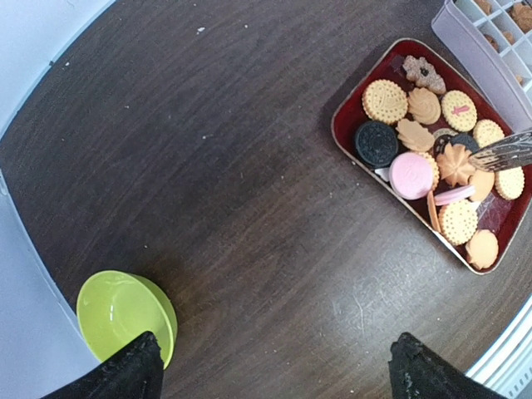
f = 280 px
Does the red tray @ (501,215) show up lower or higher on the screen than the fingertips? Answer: higher
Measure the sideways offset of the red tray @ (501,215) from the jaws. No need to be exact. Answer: 260 mm right
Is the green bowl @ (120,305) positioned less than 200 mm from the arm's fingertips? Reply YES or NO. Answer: NO
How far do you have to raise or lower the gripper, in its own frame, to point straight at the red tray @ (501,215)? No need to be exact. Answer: 23 mm down
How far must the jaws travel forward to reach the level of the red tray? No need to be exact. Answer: about 162 mm
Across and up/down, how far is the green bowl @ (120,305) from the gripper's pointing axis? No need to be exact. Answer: 167 mm left / 116 mm down
